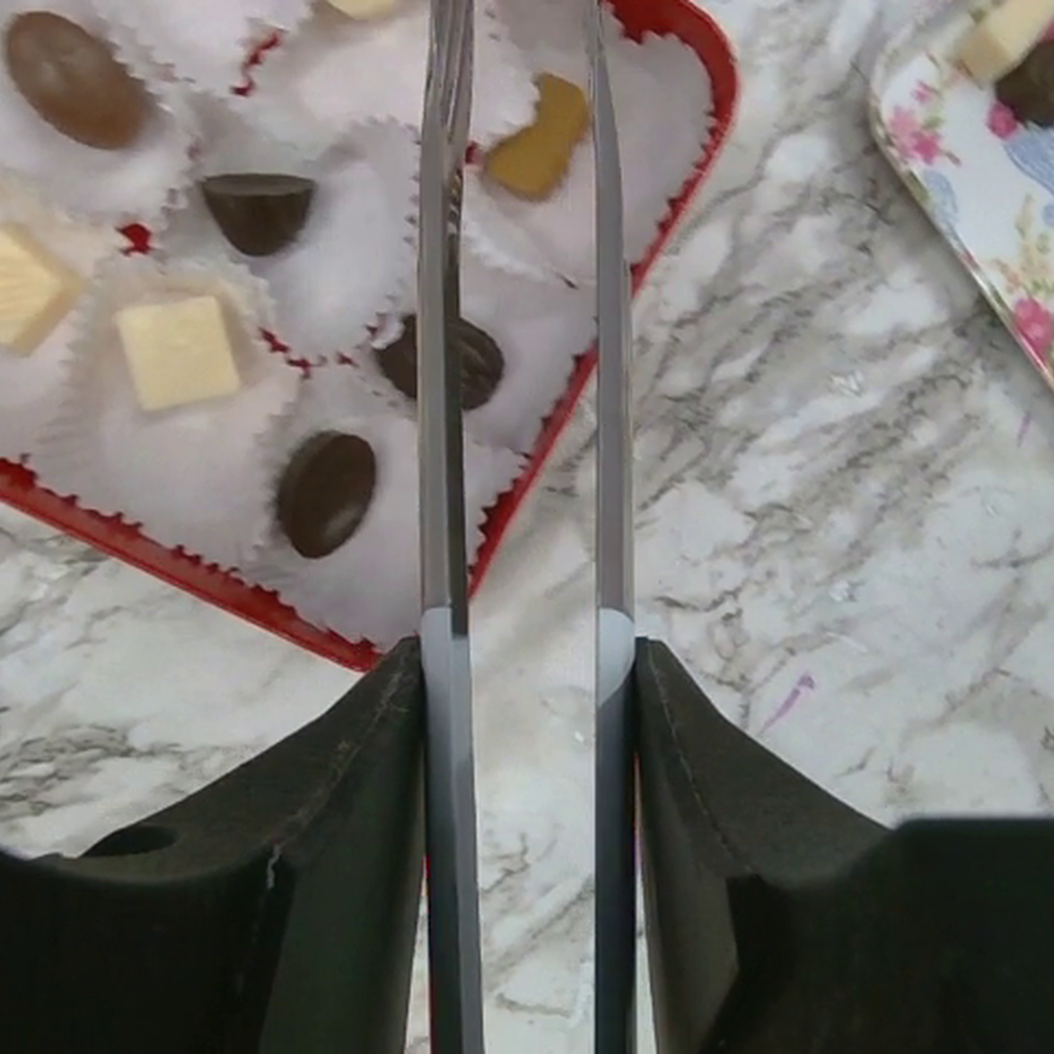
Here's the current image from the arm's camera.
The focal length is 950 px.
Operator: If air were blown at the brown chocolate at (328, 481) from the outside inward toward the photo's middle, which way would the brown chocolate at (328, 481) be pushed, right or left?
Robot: right
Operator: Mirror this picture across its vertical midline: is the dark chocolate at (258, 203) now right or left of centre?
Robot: right
